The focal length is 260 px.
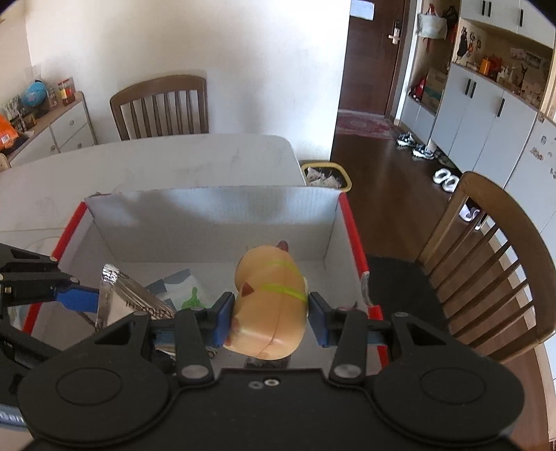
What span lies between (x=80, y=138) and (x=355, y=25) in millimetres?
2577

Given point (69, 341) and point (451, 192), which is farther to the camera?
point (451, 192)

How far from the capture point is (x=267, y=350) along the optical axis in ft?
0.39

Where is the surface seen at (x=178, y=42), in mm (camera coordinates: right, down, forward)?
(-405, -838, 828)

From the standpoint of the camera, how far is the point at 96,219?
0.25 metres

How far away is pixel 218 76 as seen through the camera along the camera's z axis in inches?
38.39

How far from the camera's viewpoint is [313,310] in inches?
4.72

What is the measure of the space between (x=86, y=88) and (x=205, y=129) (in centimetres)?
71.2

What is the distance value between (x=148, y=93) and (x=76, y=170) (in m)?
0.67

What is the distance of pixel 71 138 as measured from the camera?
899 mm

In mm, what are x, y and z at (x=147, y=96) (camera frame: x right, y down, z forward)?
(-563, -636, 952)

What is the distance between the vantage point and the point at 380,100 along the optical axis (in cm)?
248.4

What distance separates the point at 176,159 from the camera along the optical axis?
473 mm

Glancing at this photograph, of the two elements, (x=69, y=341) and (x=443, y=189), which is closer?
(x=69, y=341)

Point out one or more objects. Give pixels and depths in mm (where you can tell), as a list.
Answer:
- green band [286, 290]
- wooden chair [487, 264]: 467 mm
- foil packet [122, 295]: 147 mm
- bin [325, 175]: 1315 mm
- white marble table [174, 163]: 463 mm
- box [215, 222]: 263 mm

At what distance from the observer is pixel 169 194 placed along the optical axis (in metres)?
0.23

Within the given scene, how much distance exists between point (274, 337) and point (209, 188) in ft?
0.53
